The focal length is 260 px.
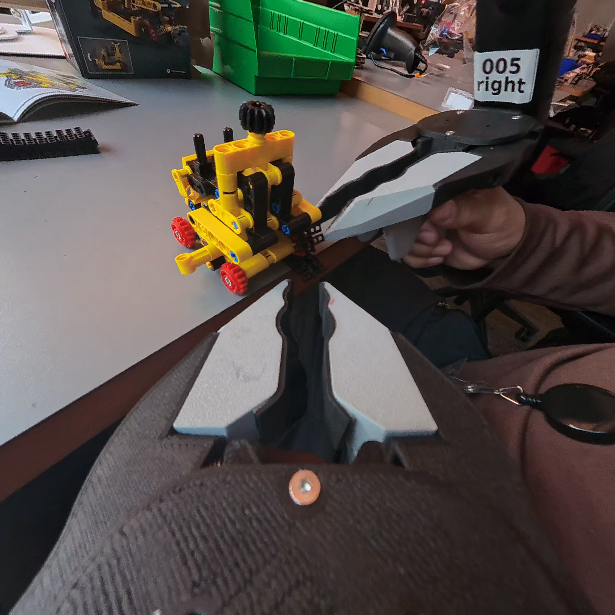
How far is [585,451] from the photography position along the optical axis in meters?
0.122

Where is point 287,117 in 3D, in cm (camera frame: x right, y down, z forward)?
(-2.7, -26.3, 35.7)

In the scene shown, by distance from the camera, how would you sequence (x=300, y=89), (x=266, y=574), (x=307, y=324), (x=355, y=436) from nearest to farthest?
(x=266, y=574), (x=355, y=436), (x=307, y=324), (x=300, y=89)

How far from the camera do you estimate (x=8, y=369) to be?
0.328 feet

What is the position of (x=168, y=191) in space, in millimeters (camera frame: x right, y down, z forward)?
(-105, -88, 195)

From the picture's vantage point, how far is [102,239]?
153 mm

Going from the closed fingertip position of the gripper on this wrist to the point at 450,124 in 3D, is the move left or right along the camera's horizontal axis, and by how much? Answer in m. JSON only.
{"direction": "right", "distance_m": 0.100}

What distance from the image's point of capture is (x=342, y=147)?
0.318m

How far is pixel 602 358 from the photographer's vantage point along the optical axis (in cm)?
16.5

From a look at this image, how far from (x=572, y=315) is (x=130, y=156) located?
475 mm

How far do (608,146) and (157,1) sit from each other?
1217 mm

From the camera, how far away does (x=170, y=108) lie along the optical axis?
0.992ft

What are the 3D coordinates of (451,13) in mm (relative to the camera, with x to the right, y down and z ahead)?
(358, -732, 644)

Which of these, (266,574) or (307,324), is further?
(307,324)

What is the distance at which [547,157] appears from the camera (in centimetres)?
119.1

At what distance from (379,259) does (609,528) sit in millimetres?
298

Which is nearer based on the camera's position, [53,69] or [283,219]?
[283,219]

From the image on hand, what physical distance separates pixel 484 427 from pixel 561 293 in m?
0.288

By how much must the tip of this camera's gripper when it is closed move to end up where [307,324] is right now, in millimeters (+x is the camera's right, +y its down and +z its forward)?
(0, 36, 158)

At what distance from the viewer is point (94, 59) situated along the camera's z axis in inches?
12.11

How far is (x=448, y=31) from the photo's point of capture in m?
0.672

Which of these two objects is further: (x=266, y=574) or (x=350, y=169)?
(x=350, y=169)

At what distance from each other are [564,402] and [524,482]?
0.162ft

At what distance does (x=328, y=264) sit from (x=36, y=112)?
1.001 feet

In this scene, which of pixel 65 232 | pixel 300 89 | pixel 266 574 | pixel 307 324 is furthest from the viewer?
pixel 300 89

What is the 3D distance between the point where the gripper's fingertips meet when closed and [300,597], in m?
0.128

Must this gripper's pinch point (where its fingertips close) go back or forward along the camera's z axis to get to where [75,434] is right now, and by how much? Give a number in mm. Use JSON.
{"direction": "back", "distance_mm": 49}
